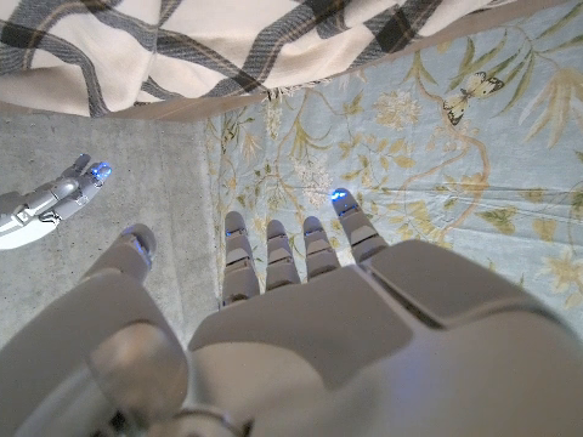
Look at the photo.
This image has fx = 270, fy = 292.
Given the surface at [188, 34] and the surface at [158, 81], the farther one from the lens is the surface at [158, 81].
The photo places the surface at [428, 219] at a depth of 61 cm.
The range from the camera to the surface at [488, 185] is 54 cm.
